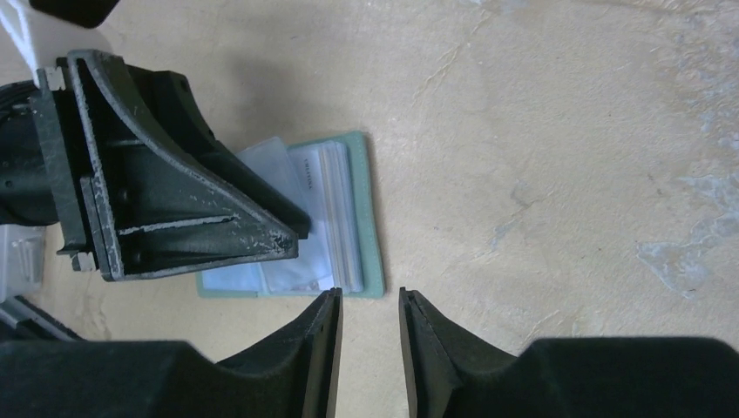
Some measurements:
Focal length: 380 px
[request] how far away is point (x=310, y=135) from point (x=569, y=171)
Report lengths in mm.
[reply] It comes to 157 millimetres.
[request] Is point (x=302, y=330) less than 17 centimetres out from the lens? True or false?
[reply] True.
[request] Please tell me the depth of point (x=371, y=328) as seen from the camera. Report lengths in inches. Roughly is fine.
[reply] Roughly 10 inches.
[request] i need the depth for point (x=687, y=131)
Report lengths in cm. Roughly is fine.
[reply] The depth is 17 centimetres.
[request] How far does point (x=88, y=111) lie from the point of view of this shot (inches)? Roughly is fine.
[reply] It's roughly 6 inches from the lens.
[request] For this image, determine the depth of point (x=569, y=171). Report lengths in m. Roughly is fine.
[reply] That's 0.19 metres.
